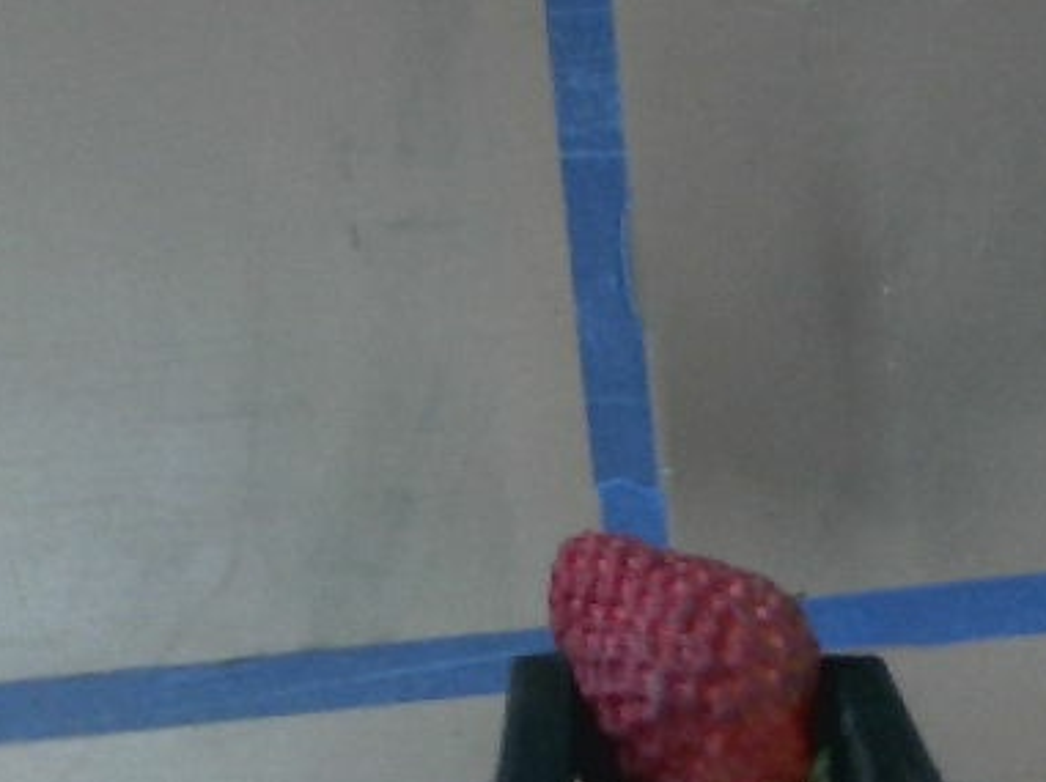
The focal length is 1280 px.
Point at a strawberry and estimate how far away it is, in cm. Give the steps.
Pixel: (693, 657)
Edge pixels: (583, 701), (814, 701)
Size in the image = 814 - 583 = 231 px
True size ~ 2.5 cm
Depth = focal length * true size / size in the image = 1280 * 2.5 / 231 = 13.9 cm
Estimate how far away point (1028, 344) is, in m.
0.195
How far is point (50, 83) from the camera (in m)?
0.184
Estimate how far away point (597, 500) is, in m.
0.195
